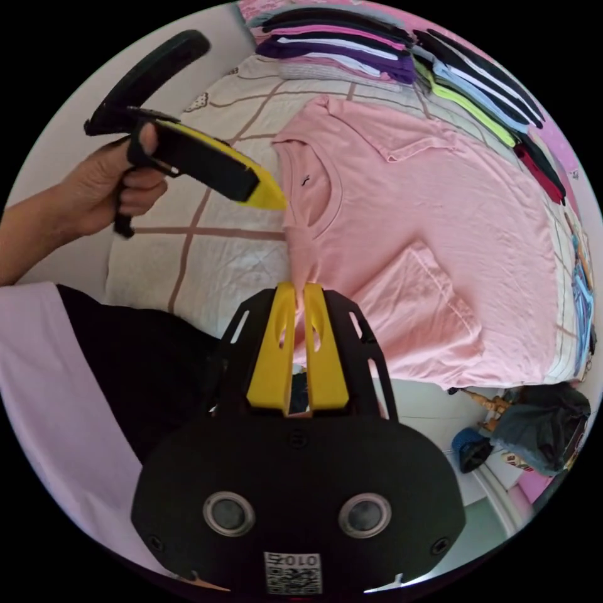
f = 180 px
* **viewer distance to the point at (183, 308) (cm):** 21.2
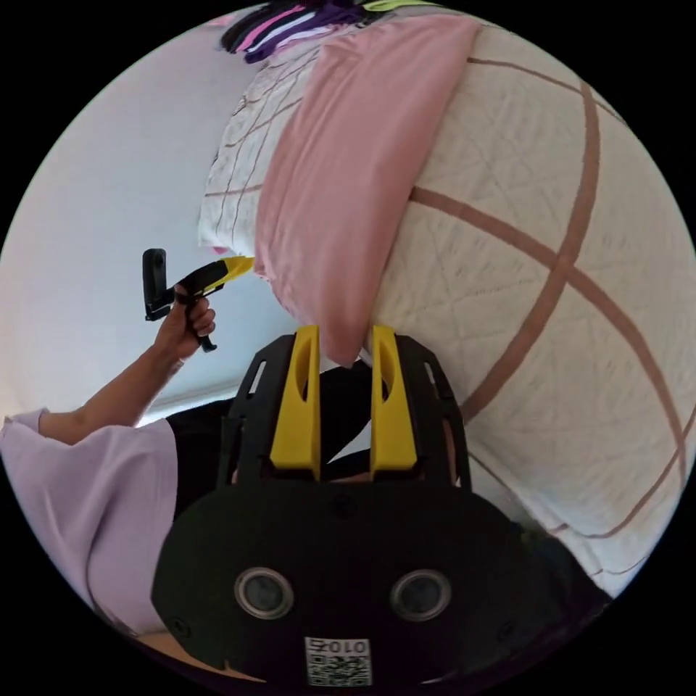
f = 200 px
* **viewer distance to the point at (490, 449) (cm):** 12.0
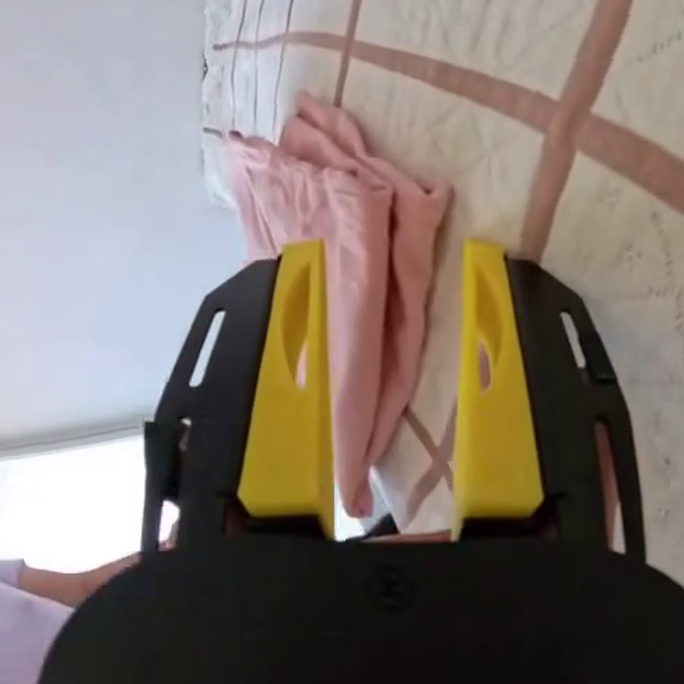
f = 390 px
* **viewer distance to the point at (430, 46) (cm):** 13.1
